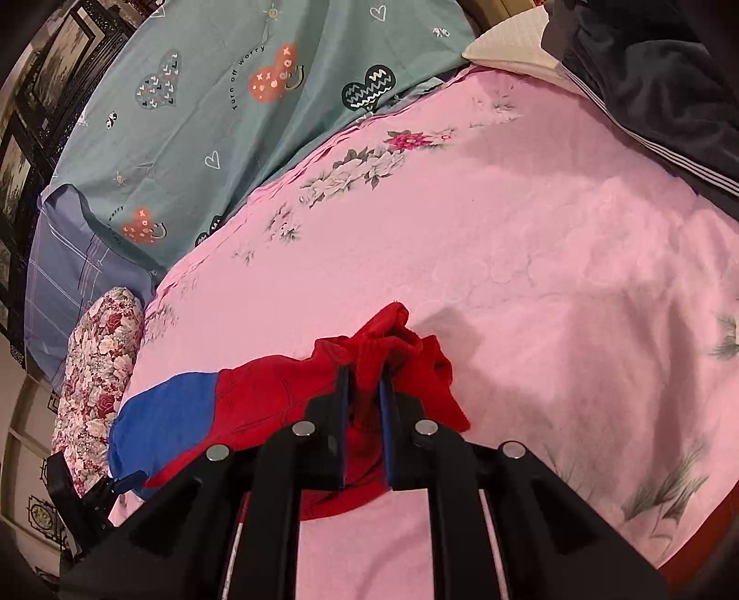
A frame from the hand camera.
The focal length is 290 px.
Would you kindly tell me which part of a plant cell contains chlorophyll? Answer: The chloroplast
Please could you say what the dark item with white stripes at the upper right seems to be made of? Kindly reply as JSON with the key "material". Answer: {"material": "fabric"}
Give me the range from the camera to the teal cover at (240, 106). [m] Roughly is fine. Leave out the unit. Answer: 0.52
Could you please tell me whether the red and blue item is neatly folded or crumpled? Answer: The red and blue item is crumpled.
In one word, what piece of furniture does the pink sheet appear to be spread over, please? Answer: Bed
